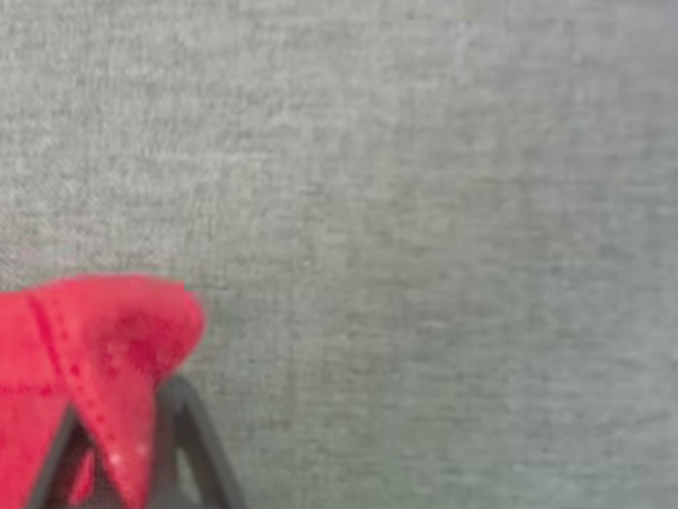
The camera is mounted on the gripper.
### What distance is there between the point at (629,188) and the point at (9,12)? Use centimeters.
11

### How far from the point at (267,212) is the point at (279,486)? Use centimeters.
4

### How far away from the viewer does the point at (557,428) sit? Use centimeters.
14

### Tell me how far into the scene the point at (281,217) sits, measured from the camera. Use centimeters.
14

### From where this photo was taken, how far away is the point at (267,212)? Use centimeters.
14

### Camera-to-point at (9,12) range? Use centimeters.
15

